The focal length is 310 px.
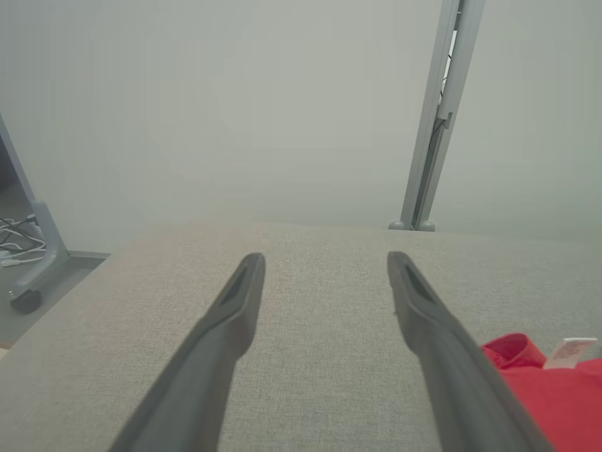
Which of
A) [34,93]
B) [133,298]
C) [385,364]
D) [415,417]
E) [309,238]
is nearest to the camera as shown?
[415,417]

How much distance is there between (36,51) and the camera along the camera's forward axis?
2.277 feet

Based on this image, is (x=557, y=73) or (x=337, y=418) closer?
(x=337, y=418)

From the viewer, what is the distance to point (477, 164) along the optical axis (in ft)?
2.23

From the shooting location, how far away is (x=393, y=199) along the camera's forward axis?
0.75m

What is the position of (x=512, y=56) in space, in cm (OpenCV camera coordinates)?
(41.4, -33.6, 56.4)

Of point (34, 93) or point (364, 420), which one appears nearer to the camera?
point (364, 420)

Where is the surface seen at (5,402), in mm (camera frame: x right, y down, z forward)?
(-234, 139, 245)

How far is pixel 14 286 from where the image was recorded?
91.8 centimetres

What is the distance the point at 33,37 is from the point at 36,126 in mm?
206

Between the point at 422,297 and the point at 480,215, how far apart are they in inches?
30.82

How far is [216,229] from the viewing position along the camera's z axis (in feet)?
1.61

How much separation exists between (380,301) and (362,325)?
0.138 feet

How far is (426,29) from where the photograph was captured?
56.8 cm

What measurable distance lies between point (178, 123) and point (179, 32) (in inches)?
7.25

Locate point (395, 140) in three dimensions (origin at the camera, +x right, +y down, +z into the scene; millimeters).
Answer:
(212, -192, 678)

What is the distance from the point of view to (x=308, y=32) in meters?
0.61

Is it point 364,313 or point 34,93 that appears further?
point 34,93

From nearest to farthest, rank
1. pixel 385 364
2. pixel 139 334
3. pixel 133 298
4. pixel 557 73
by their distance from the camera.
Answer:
pixel 385 364 < pixel 139 334 < pixel 133 298 < pixel 557 73

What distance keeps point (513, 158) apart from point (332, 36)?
47.8 centimetres

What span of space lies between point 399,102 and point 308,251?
417 millimetres

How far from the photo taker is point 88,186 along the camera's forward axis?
0.86 meters

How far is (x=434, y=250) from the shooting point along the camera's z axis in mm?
419
